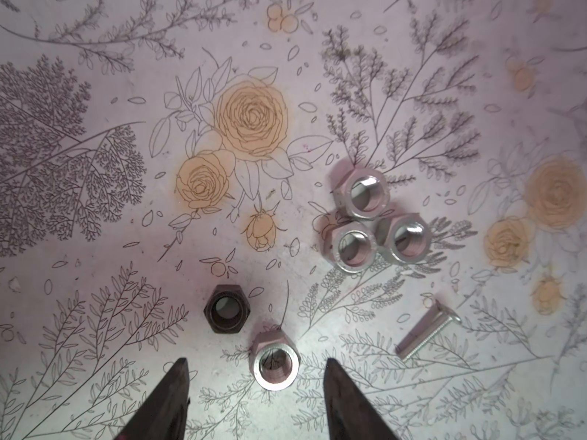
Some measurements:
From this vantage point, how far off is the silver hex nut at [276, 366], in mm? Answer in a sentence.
The z-distance from the camera to the silver hex nut at [276, 366] is 130 mm.
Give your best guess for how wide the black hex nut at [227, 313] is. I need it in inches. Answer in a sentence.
The physical width of the black hex nut at [227, 313] comes out to 0.8 in.
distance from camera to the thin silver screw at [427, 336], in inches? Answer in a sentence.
The range from the camera to the thin silver screw at [427, 336] is 5.2 in.
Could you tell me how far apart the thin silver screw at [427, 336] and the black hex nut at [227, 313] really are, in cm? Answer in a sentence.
The 3D distance between the thin silver screw at [427, 336] and the black hex nut at [227, 313] comes to 10.7 cm.
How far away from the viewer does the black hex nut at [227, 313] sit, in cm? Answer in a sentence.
The depth of the black hex nut at [227, 313] is 12.6 cm.
